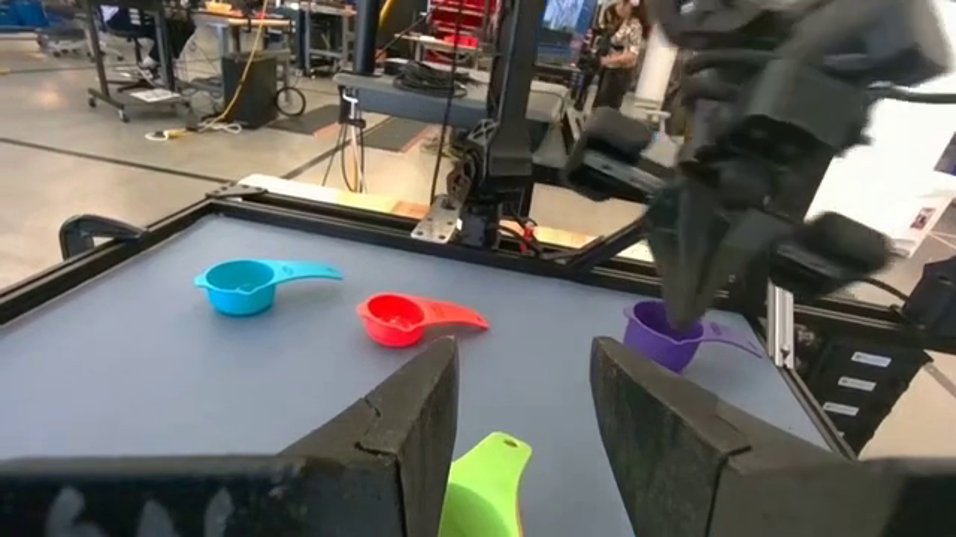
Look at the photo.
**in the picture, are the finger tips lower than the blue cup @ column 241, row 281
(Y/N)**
Y

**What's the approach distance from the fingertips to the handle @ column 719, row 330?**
33.8 centimetres

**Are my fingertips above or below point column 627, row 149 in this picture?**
below

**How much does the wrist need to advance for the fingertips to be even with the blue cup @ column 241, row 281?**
34.9 centimetres

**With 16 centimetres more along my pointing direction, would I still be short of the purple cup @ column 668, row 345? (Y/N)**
Y

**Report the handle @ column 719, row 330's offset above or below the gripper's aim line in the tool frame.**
down 16.3 centimetres

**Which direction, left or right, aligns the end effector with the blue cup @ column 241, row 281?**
left

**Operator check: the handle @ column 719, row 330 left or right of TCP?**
right

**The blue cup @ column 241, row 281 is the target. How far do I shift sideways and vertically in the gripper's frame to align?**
left 25.0 centimetres; down 11.5 centimetres

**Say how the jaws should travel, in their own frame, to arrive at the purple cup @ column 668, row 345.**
right 16.8 centimetres; down 16.8 centimetres; forward 31.6 centimetres

